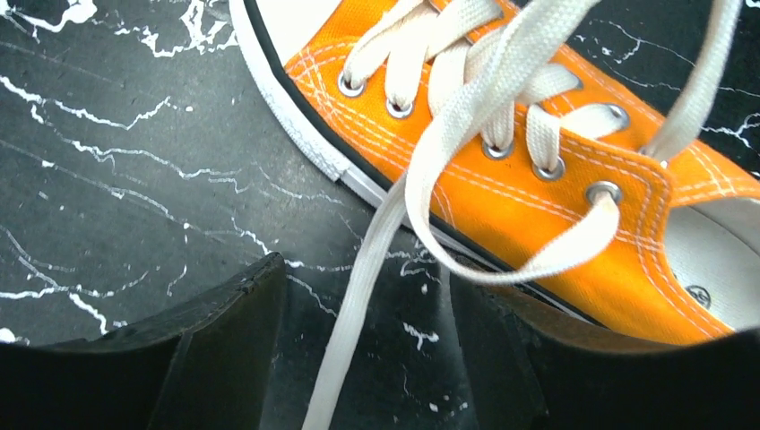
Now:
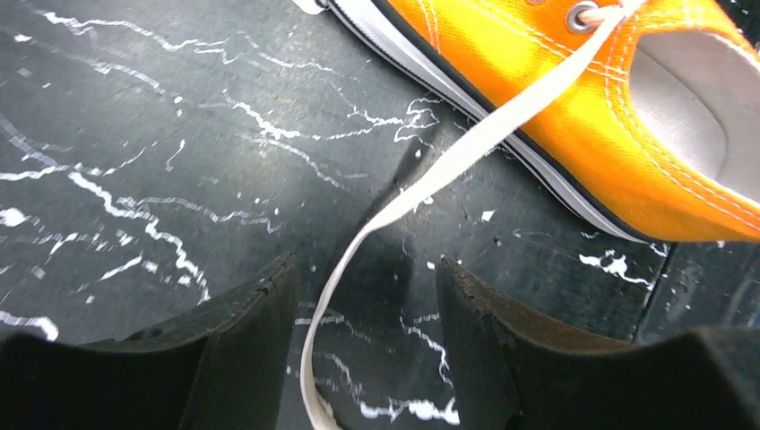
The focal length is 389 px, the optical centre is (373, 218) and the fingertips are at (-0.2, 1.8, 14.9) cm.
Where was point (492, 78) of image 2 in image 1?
[510, 248]
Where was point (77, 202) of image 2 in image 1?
[73, 324]
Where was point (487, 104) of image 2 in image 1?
[503, 265]
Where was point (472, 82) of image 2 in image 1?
[490, 251]
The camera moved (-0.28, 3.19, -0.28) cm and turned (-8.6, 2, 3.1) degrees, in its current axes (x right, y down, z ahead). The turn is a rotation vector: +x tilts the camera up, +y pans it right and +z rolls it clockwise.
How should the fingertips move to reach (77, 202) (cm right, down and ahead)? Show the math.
In image 1: (73, 324)
Lens distortion: small
With the camera's turn undone = (73, 324) rotated by (8.6, -2, -3.1) degrees = (66, 281)
Disparity in y = 281 − 202 = 79 px
Pixels from centre = 281 − 218 = 63 px
Depth = (focal length × move down − pixels from centre × move ahead) / disparity = (389 × 3.19 − 63 × (-0.28)) / 79 = (1240.91 − (-17.64)) / 79 = 1258.55 / 79 = 15.9 cm
Right of the camera ≈ -12.3 cm
Down from the camera ≈ -0.7 cm
Offset = (right, down, depth) − fingertips = (-12.3, -0.7, 15.9) − (-0.2, 1.8, 14.9) = (-12.1, -2.5, 1.0) cm
Would closing now pinch that exact spot? no
